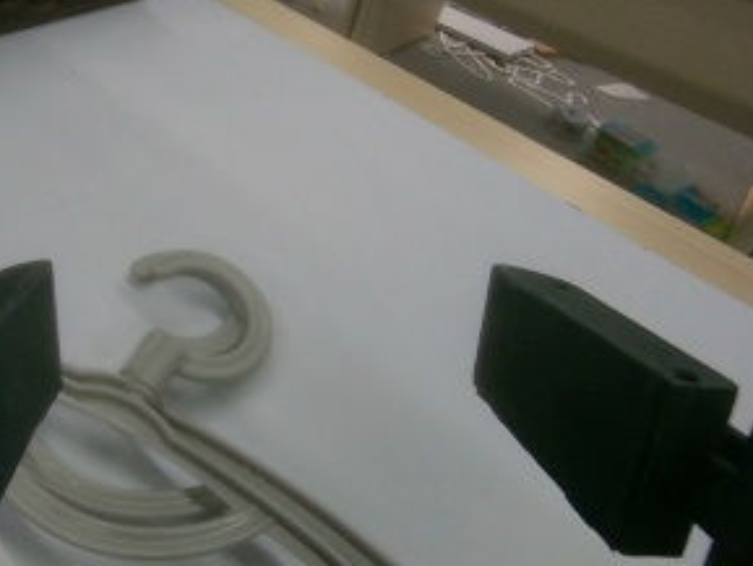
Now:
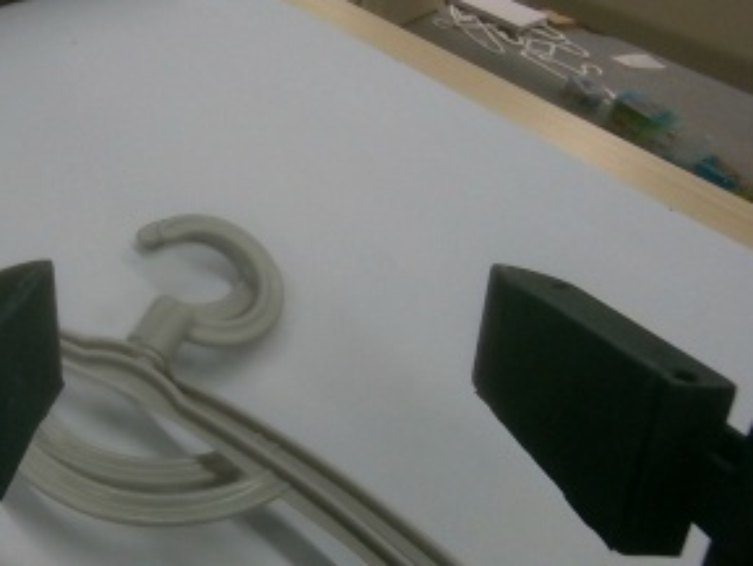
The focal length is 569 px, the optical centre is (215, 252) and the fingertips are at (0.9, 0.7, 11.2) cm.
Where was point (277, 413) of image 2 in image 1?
[264, 447]
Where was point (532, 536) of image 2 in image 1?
out of view
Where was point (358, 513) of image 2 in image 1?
[339, 547]
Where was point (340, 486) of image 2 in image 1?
[322, 521]
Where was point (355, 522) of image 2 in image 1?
[336, 557]
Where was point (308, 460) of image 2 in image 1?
[293, 494]
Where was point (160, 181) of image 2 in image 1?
[153, 214]
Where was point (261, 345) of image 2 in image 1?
[250, 379]
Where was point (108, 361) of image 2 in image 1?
[101, 395]
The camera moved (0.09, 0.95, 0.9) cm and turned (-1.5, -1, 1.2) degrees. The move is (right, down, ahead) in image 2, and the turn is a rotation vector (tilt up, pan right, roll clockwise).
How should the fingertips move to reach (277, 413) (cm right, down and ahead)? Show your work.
Match in image 1: (264, 447)
Lens distortion: small
Corrected for the turn = (264, 447) rotated by (1.5, 1, -1.2) degrees = (277, 430)
Disparity in y = 430 - 413 = 17 px
Pixels from centre = 430 - 252 = 178 px
Depth = (focal length · move down - pixels from centre · move ahead) / disparity = (569 · 0.95 - 178 · 0.9) / 17 = (540.55 - 160.2) / 17 = 380.35 / 17 = 22.4 cm
Right of the camera = (x - centre x) · depth / focal length = (277 - 215) · 22.4 / 569 = 2.4 cm
Down from the camera = (y - centre y) · depth / focal length = (413 - 252) · 22.4 / 569 = 6.3 cm
From the fingertips = (right, down, depth) - fingertips = (2.4, 6.3, 22.4) - (0.9, 0.7, 11.2) = (1.5, 5.6, 11.2) cm
Between the fingers? no
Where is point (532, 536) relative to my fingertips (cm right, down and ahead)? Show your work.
Match in image 1: out of view, so can't triangulate
Estimated depth ≈ 19.6 cm
Right of the camera ≈ 11.1 cm
Down from the camera ≈ 9.9 cm
From the fingertips = (right, down, depth) - fingertips = (11.1, 9.9, 19.6) - (0.9, 0.7, 11.2) = (10.2, 9.2, 8.4) cm
Between the fingers? no
